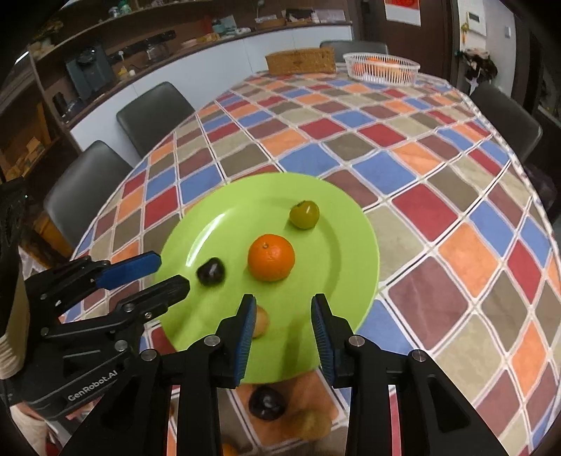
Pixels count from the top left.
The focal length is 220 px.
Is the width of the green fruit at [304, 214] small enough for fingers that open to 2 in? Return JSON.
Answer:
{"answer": true}
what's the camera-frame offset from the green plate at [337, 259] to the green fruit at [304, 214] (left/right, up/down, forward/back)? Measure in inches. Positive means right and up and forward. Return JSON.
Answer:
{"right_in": -1.1, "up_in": 1.6, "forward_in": 0.6}
